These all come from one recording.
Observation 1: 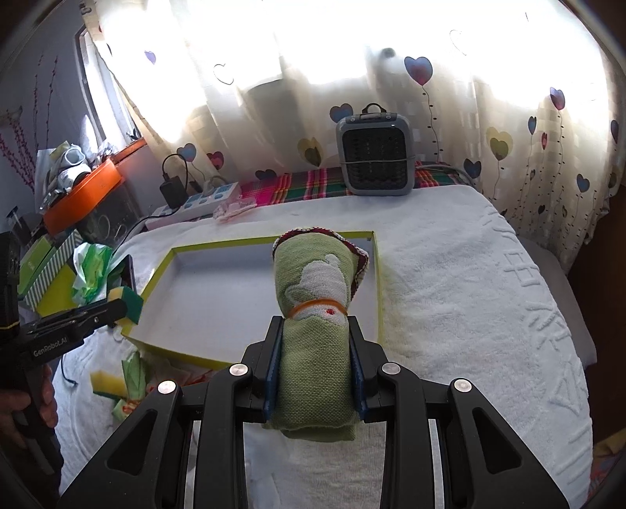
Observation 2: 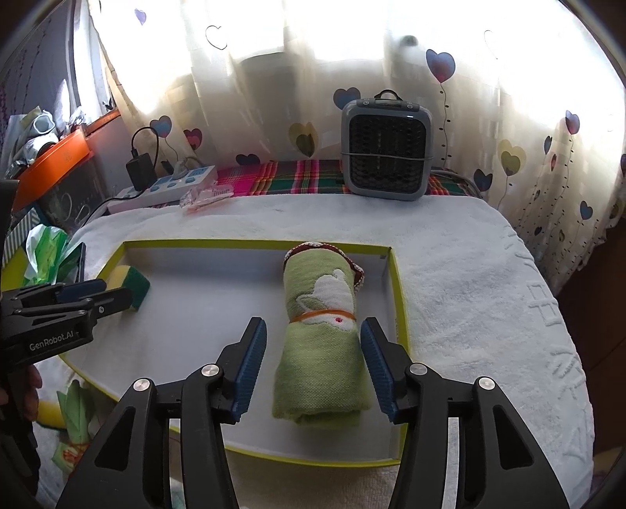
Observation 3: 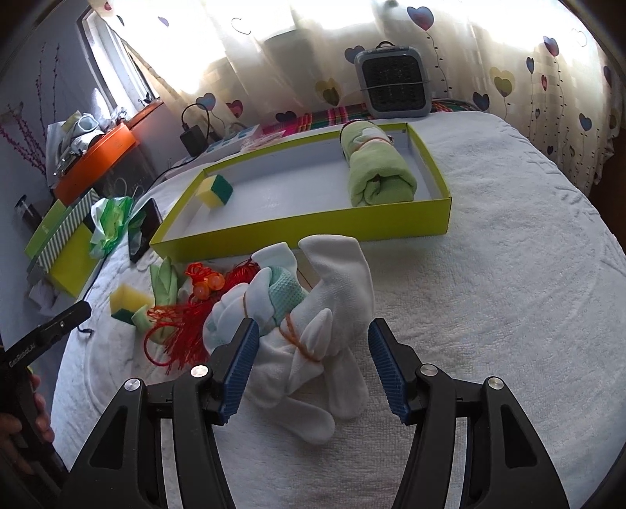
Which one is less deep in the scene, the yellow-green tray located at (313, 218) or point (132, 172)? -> the yellow-green tray located at (313, 218)
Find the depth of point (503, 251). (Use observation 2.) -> 20.5 cm
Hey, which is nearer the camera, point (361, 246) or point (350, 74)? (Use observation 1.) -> point (361, 246)
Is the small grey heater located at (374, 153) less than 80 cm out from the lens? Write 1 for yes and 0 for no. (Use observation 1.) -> 1
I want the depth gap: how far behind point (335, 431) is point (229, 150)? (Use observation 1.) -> 38.2 cm
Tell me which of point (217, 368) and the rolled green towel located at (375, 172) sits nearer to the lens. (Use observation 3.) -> point (217, 368)
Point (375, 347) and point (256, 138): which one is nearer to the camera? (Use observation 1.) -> point (375, 347)
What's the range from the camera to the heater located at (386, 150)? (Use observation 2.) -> 25.8 cm
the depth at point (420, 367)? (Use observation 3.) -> 7.4 cm
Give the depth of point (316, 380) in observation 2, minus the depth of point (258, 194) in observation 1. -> -37.8 cm
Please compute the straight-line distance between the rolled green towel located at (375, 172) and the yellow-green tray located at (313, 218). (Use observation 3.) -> 5.5 cm
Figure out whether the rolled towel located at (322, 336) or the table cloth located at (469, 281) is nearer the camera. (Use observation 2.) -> the rolled towel
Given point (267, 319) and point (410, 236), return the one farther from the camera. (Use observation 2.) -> point (410, 236)
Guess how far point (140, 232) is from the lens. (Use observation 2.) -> 27.5 cm
